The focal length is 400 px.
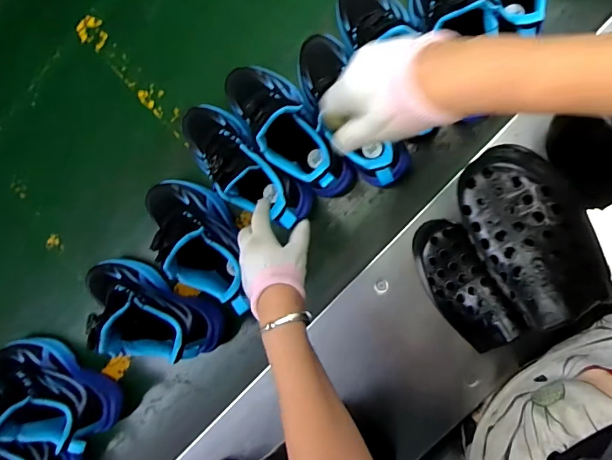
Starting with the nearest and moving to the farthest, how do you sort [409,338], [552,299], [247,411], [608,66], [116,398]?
1. [608,66]
2. [552,299]
3. [409,338]
4. [247,411]
5. [116,398]

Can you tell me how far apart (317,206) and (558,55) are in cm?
44.0

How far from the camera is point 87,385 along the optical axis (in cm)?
72.2

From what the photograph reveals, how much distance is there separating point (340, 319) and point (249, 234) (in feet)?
0.652

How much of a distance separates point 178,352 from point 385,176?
14.17 inches

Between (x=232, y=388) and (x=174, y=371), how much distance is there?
0.107m

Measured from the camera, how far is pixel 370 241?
22.71 inches

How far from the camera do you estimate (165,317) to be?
23.22 inches

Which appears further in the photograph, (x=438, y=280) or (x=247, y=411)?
(x=247, y=411)

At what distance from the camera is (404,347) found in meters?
0.594

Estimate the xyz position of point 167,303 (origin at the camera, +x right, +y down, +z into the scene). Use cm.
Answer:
(-19.0, 10.2, 60.6)

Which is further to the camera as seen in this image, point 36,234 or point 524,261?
point 36,234

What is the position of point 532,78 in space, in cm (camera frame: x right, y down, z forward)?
(13.1, -8.7, 21.2)

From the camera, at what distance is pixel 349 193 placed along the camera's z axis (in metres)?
0.589

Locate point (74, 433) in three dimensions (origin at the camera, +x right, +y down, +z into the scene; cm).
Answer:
(-33.3, 29.6, 65.7)

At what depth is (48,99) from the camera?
0.760m

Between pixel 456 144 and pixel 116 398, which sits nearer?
pixel 456 144

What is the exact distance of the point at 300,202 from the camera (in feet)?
1.879

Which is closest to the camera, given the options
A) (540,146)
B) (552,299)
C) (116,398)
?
(552,299)

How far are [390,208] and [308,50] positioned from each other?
247 millimetres

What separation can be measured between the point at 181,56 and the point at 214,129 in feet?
0.661

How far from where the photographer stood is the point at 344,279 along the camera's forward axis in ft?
1.945

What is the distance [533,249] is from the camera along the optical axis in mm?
299
